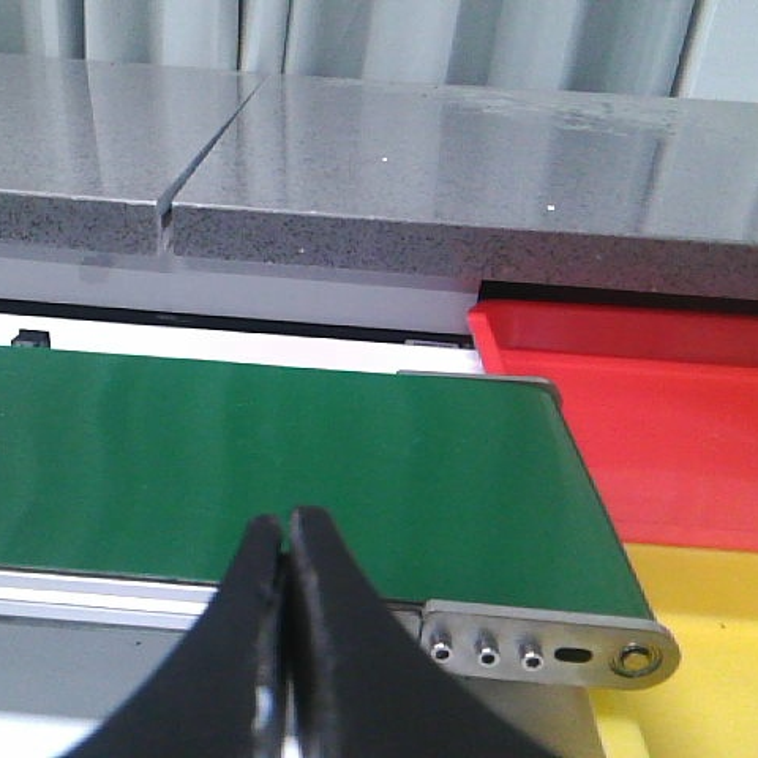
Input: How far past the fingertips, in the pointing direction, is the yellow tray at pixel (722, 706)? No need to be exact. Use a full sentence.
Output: The axial distance from the jaws to the yellow tray is 141 mm.
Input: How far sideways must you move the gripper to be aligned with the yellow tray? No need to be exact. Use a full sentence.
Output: Measured left/right from the fingertips, the yellow tray sits 168 mm right.
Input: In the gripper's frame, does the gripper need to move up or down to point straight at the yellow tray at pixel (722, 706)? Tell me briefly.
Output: You'd move down.
